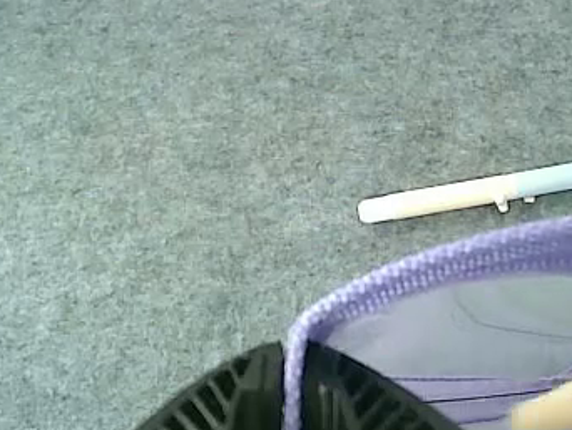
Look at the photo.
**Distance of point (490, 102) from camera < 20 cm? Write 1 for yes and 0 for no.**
0

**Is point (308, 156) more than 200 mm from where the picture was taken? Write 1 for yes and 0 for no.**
1

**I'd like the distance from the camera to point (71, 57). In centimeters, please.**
~38.7 cm.

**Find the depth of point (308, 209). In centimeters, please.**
~34.1 cm.

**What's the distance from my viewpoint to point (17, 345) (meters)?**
~0.325 m.

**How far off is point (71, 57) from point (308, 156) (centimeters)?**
~13.0 cm.

